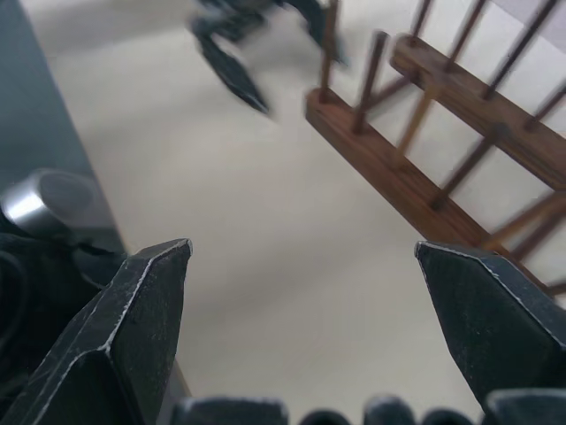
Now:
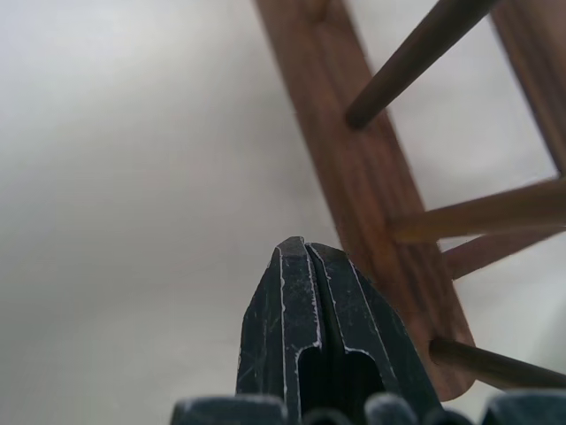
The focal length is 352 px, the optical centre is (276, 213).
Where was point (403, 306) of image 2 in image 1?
[499, 250]
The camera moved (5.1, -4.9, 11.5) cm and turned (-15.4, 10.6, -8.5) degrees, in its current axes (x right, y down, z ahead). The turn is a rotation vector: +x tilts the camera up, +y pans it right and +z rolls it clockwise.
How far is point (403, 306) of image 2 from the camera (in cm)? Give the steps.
Same point in image 1: (499, 250)
Lens distortion: small
Without the rotation = (499, 250) rotated by (15.4, -10.6, 8.5) degrees = (416, 181)
Shift in y = 181 - 306 = -125 px
Pixels from centre = 181 - 213 = -32 px
Depth = (focal length × move down - pixels from centre × move ahead) / shift = (352 × (-4.9) - (-32) × 11.5) / (-125) = (-1724.8 - (-368)) / (-125) = -1356.8 / (-125) = 10.9 cm
